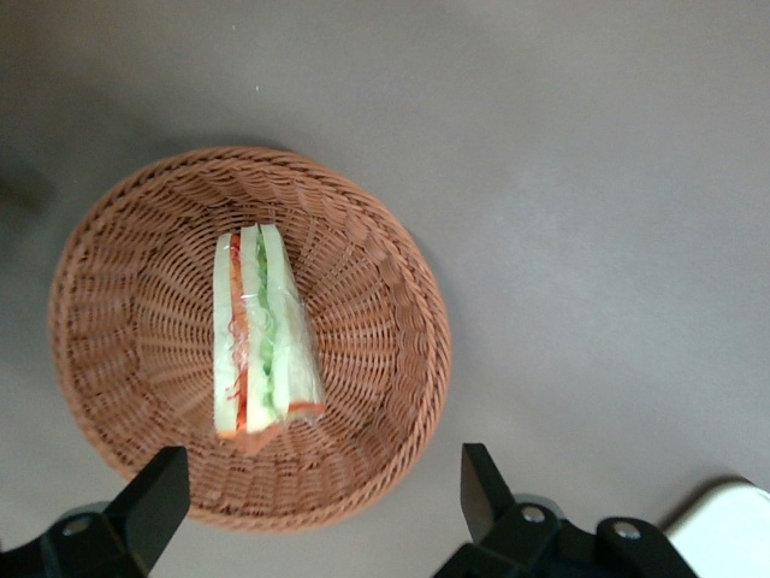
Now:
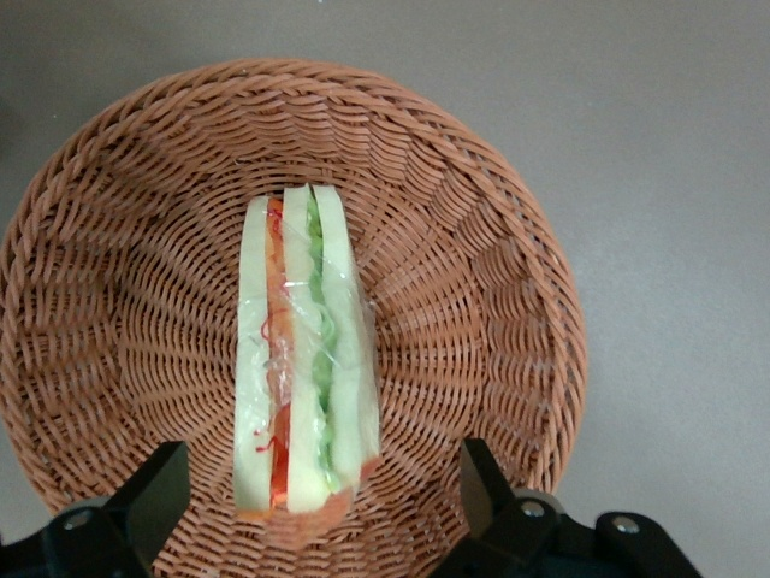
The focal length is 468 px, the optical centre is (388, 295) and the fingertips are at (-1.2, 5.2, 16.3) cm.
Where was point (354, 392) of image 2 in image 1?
[286, 361]
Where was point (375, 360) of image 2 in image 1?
[314, 341]
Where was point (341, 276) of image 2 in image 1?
[278, 288]
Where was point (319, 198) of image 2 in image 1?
[264, 233]
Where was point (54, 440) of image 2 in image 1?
[99, 409]
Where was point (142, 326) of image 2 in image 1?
[151, 327]
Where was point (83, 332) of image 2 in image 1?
[111, 334]
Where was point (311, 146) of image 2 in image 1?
[257, 195]
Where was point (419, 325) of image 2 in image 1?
[344, 314]
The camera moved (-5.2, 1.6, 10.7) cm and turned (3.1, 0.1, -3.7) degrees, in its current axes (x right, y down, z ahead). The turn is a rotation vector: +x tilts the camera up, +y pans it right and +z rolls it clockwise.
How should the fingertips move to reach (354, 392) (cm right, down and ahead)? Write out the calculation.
Same point in image 1: (286, 361)
Lens distortion: small
Without the rotation = (286, 361) rotated by (-3.1, -0.1, 3.7) degrees = (279, 380)
Parallax in x = 279 - 354 = -75 px
Pixels from centre = 279 - 388 = -109 px
Depth = (focal length * move right - pixels from centre * move ahead) / parallax = (468 * (-5.2) - (-109) * 10.7) / (-75) = (-2433.6 - (-1166.3)) / (-75) = -1267.3 / (-75) = 16.9 cm
Right of the camera = (x - centre x) * depth / focal length = (354 - 388) * 16.9 / 468 = -1.2 cm
Down from the camera = (y - centre y) * depth / focal length = (392 - 295) * 16.9 / 468 = 3.5 cm
Offset = (right, down, depth) - fingertips = (-1.2, 3.5, 16.9) - (-1.2, 5.2, 16.3) = (0.0, -1.7, 0.6) cm
If I closed now, would that point be between the fingertips? maybe
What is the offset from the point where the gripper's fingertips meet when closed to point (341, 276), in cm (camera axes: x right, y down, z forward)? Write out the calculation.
Same point in image 1: (278, 288)
Lens distortion: small
Without the rotation = (278, 288) rotated by (-3.1, -0.1, 3.7) degrees = (277, 306)
Parallax in x = 277 - 341 = -64 px
Pixels from centre = 277 - 388 = -111 px
Depth = (focal length * move right - pixels from centre * move ahead) / parallax = (468 * (-5.2) - (-111) * 10.7) / (-64) = (-2433.6 - (-1187.7)) / (-64) = -1245.9 / (-64) = 19.5 cm
Right of the camera = (x - centre x) * depth / focal length = (341 - 388) * 19.5 / 468 = -2.0 cm
Down from the camera = (y - centre y) * depth / focal length = (276 - 295) * 19.5 / 468 = -0.8 cm
Offset = (right, down, depth) - fingertips = (-2.0, -0.8, 19.5) - (-1.2, 5.2, 16.3) = (-0.8, -6.0, 3.2) cm
If I closed now, would that point be between the fingertips? no
